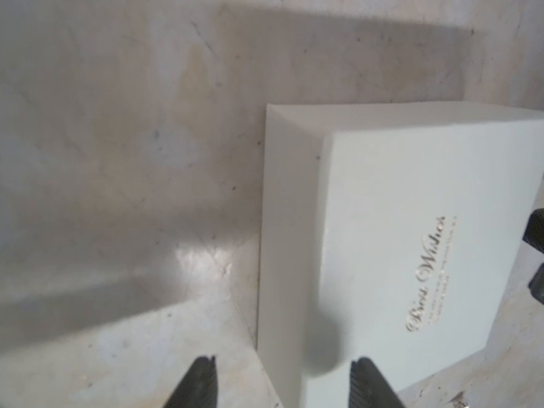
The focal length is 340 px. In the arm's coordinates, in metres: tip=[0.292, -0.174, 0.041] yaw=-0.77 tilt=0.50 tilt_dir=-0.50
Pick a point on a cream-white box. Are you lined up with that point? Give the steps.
Cream-white box: pixel (400, 190)
Where the gripper would land: (236, 304)
Offset right in the picture ~ 0.033 m
Offset up in the picture ~ 0.048 m
Picture right, in the arm's axes = (cos(yaw), sin(yaw)) = (cos(-0.77), sin(-0.77)) = (0.718, -0.696)
Picture up, in the arm's axes = (-sin(yaw), cos(yaw)) = (0.696, 0.718)
Move = offset right * picture right + offset up * picture up = 0.033 * (0.718, -0.696) + 0.048 * (0.696, 0.718) = (0.057, 0.011) m
New position = tip + move = (0.292, -0.174) + (0.057, 0.011) = (0.349, -0.163) m
Length of the move = sqrt(0.057**2 + 0.011**2) = 0.058 m
Lined up (within 0.02 m)? 0.058 >= 0.02, so no
